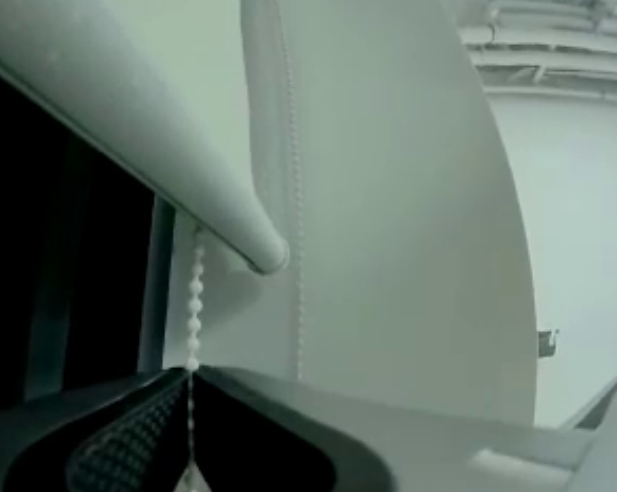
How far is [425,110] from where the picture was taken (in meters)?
0.221

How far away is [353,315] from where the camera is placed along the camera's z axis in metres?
0.193

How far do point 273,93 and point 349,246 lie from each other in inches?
5.00

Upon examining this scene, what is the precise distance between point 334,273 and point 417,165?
8.8 cm

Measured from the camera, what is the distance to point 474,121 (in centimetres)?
21.8

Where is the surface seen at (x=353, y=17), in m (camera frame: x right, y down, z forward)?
(0.051, -0.190, 0.244)

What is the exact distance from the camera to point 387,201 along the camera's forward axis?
20.8 centimetres

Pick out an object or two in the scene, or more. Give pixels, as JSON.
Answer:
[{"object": "white bead chain", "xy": [193, 303]}]

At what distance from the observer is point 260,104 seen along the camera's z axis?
227mm

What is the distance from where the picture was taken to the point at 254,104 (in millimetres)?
227

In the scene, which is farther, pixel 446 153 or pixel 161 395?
pixel 446 153

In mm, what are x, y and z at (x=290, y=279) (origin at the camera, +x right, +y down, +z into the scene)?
(-10, 21, 198)

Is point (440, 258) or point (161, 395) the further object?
point (440, 258)

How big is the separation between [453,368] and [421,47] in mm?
225

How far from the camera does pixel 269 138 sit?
220 millimetres

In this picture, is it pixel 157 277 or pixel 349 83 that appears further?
pixel 349 83

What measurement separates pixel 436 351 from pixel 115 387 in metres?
0.169

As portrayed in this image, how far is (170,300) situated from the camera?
19.0cm
